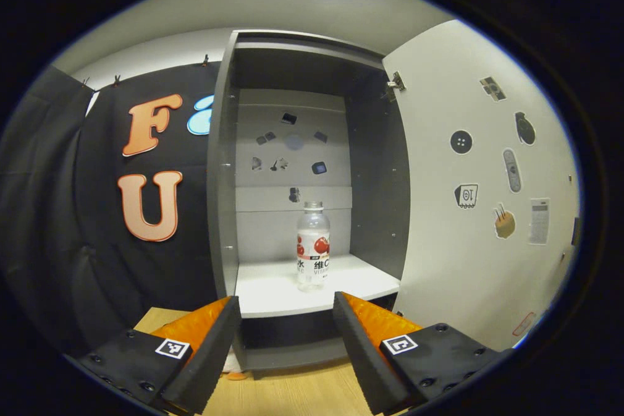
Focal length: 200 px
Query: Give your best guess for how wide the bottle is.
Result: 0.063 m
Query: Estimate the distance that separates the bottle at (312, 246) and the white shelf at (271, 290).
Result: 0.145 m
Query: So how far away from us is the white shelf in this picture?
Result: 0.390 m
Query: Checking: how far is the bottle from my camera right now?
Result: 0.359 m
